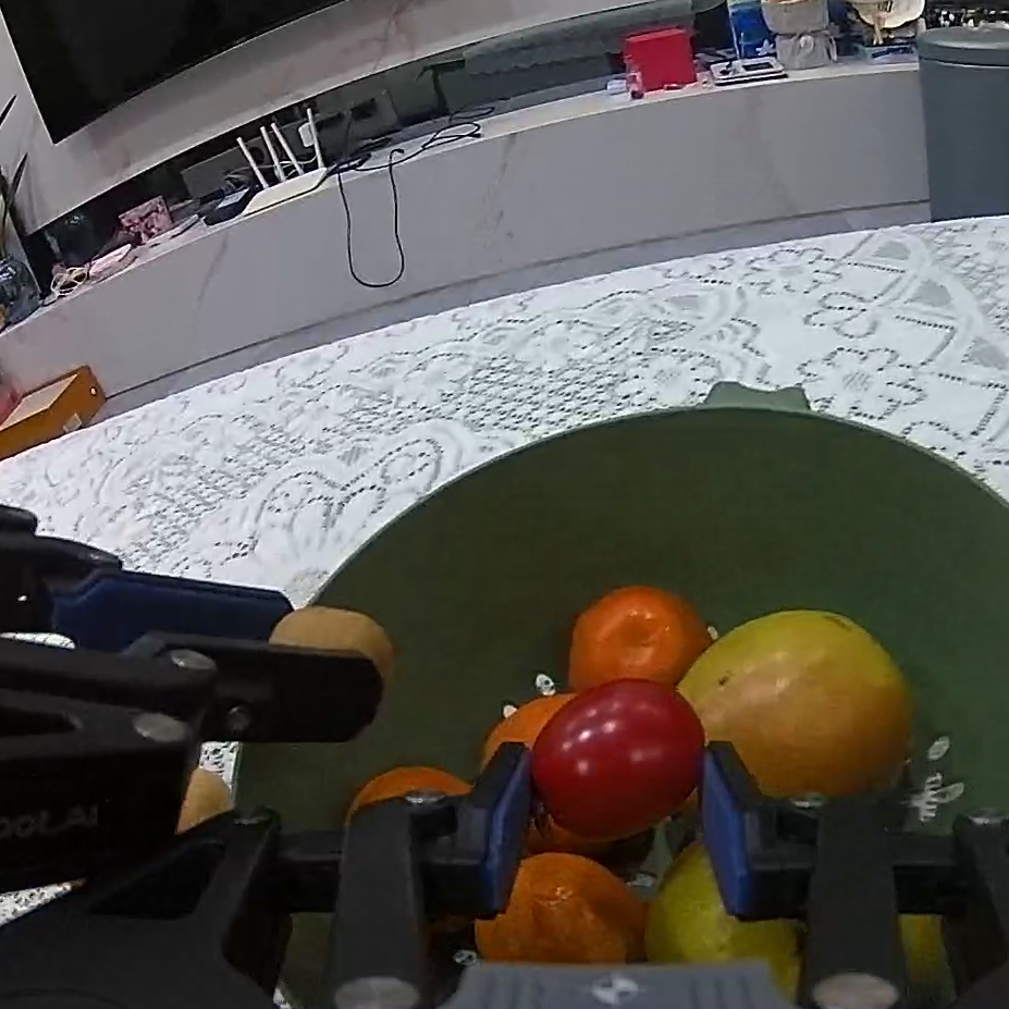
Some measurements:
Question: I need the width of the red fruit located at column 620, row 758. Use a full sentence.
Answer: Side to side, the width of the red fruit located at column 620, row 758 is about 3.1 centimetres.

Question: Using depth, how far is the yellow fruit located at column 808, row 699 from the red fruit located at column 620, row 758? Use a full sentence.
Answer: The distance from the yellow fruit located at column 808, row 699 to the red fruit located at column 620, row 758 is 6.5 centimetres.

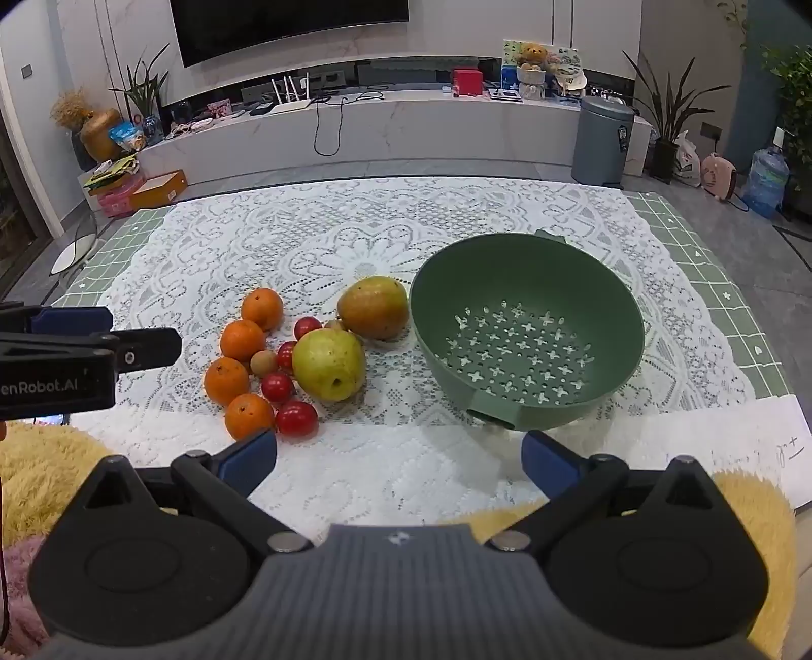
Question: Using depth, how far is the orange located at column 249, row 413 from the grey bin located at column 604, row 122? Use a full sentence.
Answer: The distance from the orange located at column 249, row 413 to the grey bin located at column 604, row 122 is 164.7 centimetres.

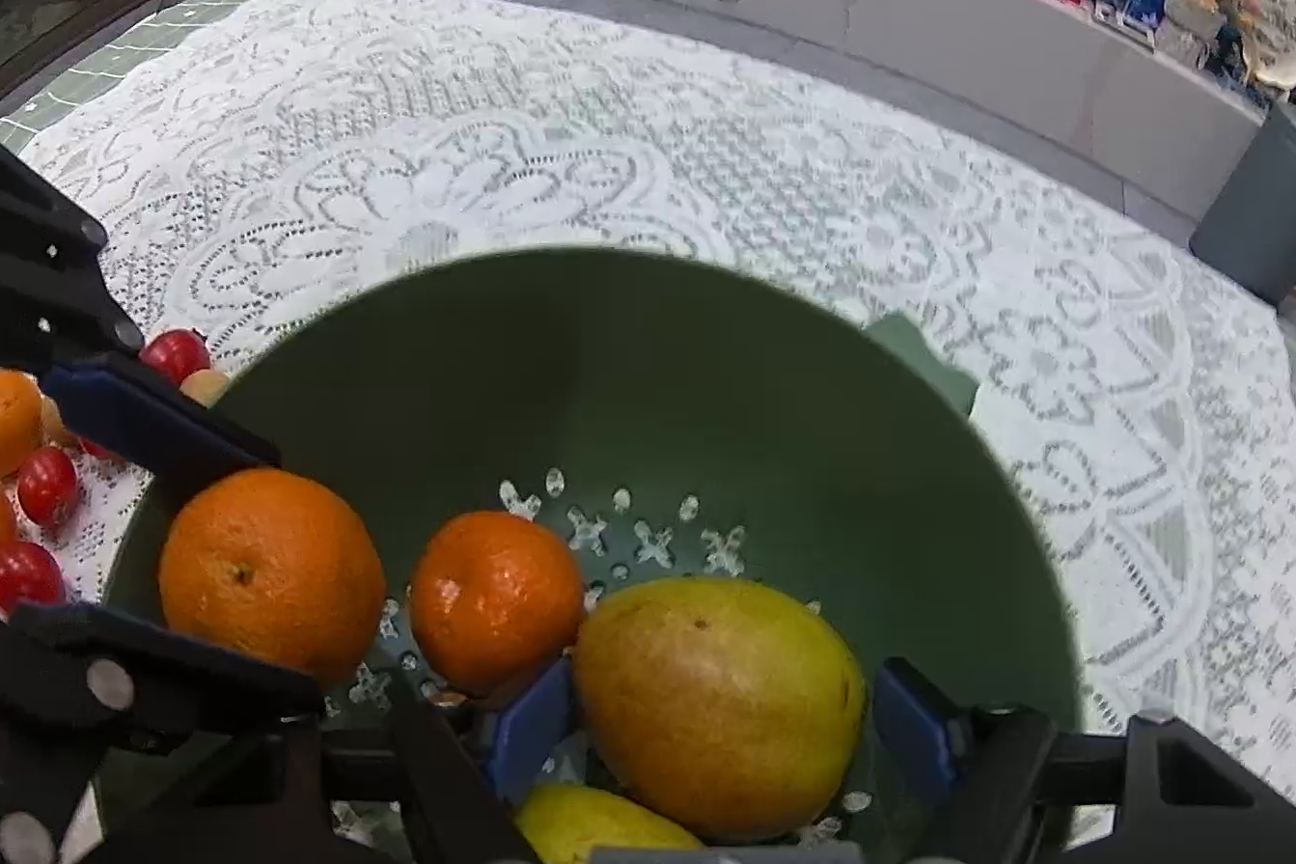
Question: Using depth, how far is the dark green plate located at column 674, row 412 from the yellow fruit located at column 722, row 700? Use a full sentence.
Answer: The distance from the dark green plate located at column 674, row 412 to the yellow fruit located at column 722, row 700 is 9.6 centimetres.

